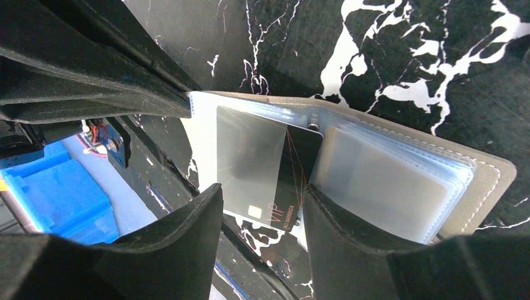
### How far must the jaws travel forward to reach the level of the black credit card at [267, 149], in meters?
0.012 m

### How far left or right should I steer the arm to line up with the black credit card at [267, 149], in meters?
0.003 m right

